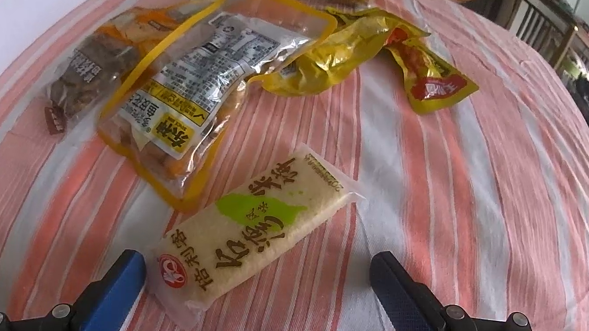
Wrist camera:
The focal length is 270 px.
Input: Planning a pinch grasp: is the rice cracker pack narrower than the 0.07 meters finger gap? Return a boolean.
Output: true
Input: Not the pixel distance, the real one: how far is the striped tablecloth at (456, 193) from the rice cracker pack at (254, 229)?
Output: 0.106 meters
